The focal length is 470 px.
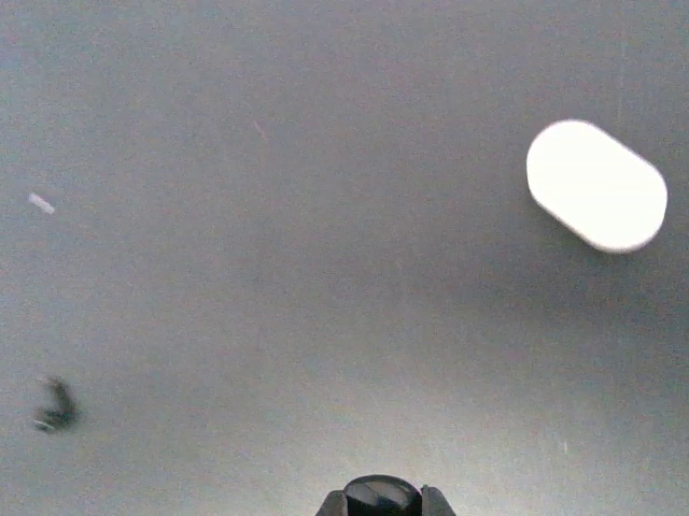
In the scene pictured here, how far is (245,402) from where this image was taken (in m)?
0.258

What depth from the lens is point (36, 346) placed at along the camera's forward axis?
12.23 inches

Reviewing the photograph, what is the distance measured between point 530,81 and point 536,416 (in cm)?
17.9

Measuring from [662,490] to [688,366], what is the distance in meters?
0.056

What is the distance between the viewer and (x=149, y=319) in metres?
0.290

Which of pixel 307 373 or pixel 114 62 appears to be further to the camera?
pixel 114 62

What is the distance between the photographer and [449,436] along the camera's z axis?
0.730 feet

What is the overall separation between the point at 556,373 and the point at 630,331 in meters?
0.040

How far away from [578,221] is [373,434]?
147 millimetres

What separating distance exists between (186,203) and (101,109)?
0.113 metres

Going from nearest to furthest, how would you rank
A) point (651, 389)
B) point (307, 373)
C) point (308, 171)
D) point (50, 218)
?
1. point (651, 389)
2. point (307, 373)
3. point (308, 171)
4. point (50, 218)

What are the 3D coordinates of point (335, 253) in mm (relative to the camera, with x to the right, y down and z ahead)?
(-4, -3, 264)

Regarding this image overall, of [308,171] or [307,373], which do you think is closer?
[307,373]

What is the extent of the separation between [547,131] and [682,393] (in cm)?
13.8

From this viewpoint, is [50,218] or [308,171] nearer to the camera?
[308,171]

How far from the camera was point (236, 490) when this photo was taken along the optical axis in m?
0.248

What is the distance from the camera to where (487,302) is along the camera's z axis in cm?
23.2

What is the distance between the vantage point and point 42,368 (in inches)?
12.00

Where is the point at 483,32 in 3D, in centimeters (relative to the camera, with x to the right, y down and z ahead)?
(8.2, -13.3, 26.8)

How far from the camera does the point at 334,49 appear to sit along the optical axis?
29.7cm

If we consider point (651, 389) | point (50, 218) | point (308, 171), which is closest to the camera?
point (651, 389)

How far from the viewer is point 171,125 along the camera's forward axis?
32.2 cm

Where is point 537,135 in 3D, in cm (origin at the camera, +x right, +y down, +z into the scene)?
(10.4, -6.6, 24.4)
